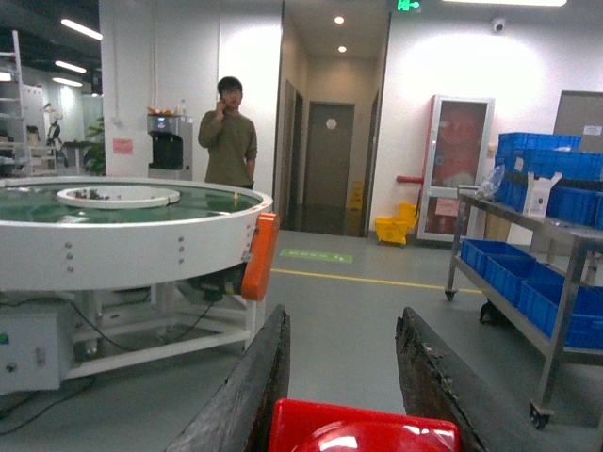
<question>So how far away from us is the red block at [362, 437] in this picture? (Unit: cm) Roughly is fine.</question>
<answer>6 cm from the camera.</answer>
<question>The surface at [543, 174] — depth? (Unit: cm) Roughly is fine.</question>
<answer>The surface at [543, 174] sits about 225 cm away.</answer>
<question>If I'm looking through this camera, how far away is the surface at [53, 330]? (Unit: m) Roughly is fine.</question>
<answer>1.44 m, roughly.</answer>
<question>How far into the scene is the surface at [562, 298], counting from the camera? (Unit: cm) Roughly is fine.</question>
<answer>I'd say 161 cm.</answer>
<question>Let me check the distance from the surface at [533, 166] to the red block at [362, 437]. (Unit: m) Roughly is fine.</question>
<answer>The distance is about 2.62 m.</answer>
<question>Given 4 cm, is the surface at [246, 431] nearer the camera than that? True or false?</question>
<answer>false</answer>
